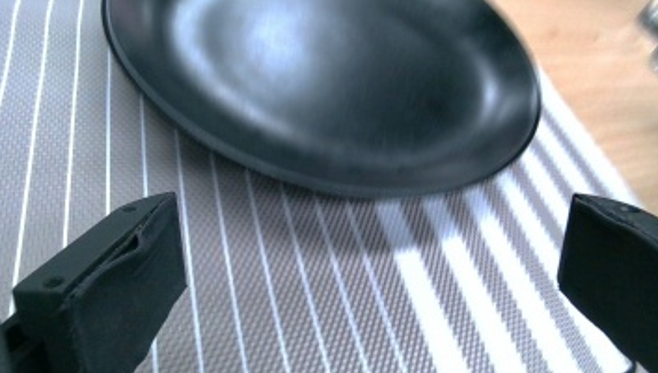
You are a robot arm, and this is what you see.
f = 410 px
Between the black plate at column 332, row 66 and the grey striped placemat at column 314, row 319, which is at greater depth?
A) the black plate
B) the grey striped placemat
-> A)
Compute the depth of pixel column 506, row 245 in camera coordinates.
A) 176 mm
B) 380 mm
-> A)
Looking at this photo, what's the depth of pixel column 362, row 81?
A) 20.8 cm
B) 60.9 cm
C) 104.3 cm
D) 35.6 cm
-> A)
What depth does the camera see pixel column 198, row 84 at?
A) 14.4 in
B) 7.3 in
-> B)
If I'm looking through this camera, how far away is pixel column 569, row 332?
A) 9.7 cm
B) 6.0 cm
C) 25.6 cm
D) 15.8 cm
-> D)
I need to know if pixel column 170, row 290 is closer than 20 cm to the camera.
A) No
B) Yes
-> B)
